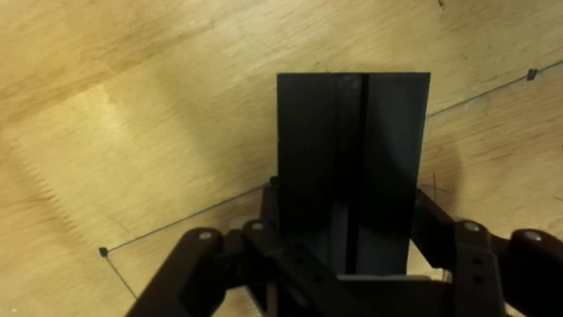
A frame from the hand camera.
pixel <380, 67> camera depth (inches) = 5.6
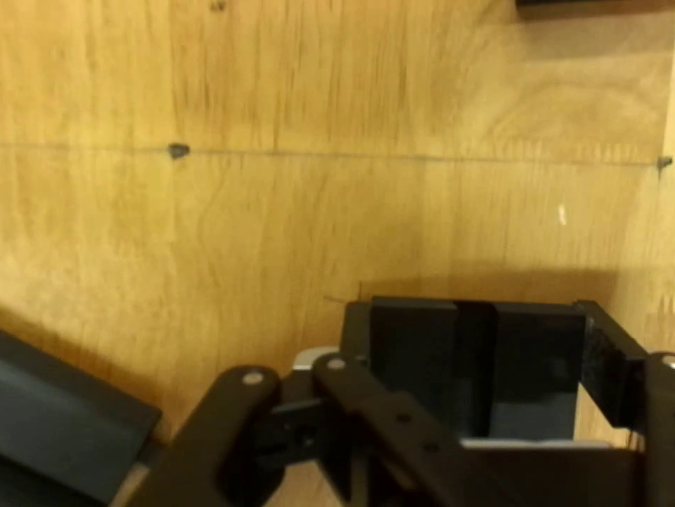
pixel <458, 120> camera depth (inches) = 6.2
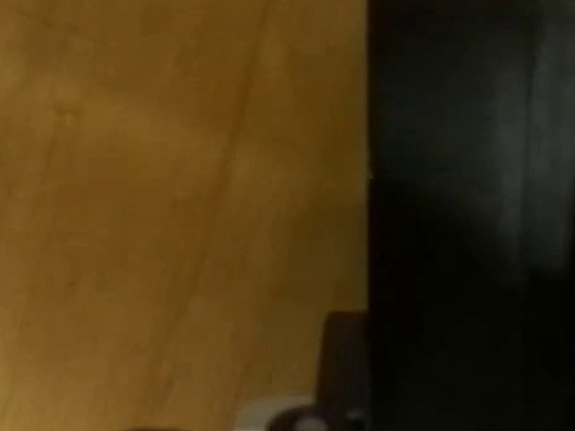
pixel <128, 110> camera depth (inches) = 7.1
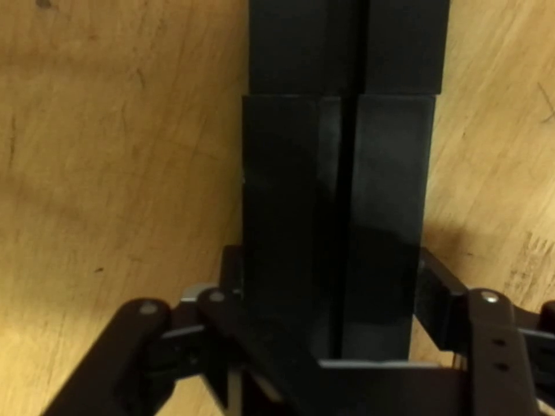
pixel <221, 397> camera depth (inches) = 4.4
